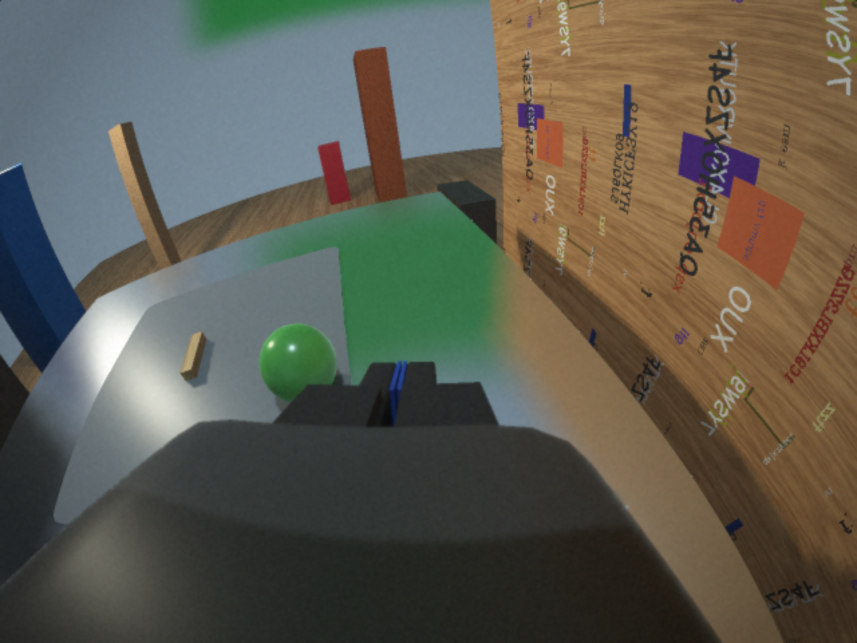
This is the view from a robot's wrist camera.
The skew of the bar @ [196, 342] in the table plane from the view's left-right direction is 69°.
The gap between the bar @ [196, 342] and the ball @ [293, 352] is 110 millimeters.
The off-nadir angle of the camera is 52°.
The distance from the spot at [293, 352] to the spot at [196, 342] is 186 millimeters.
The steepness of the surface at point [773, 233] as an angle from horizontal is 90°.
